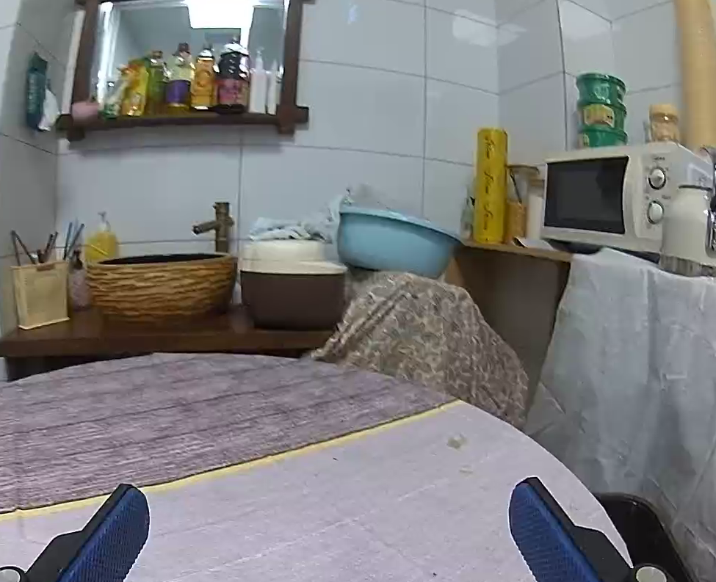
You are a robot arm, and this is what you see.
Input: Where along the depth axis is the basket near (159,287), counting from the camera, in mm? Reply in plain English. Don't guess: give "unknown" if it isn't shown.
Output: The basket near (159,287) has a depth from the camera of 900 mm.
